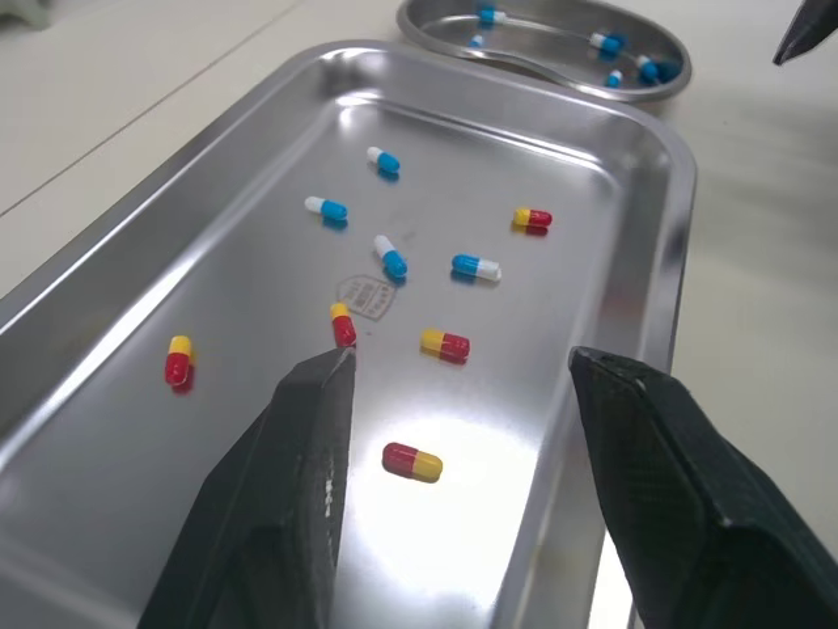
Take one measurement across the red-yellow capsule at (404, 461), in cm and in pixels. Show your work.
True size ≈ 1.9 cm
Edge pixels: (383, 454), (440, 473)
Size in pixels = √((440 − 383)² + (473 − 454)²) = 60 px
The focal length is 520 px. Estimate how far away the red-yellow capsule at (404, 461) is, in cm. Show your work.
Depth = focal length × true size ÷ size in pixels = 520 × 1.9 ÷ 60 = 16.5 cm
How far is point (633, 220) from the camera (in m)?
0.230
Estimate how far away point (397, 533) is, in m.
0.153
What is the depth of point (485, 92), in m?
0.277
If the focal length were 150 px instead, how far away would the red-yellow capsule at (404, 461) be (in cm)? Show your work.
Depth = focal length × true size ÷ size in pixels = 150 × 1.9 ÷ 60 = 4.8 cm
